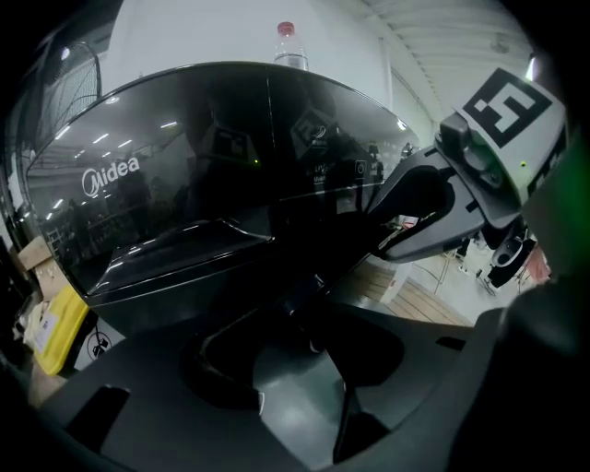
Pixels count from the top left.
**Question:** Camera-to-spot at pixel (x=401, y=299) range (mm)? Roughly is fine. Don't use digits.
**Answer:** eight hundred twenty-four millimetres

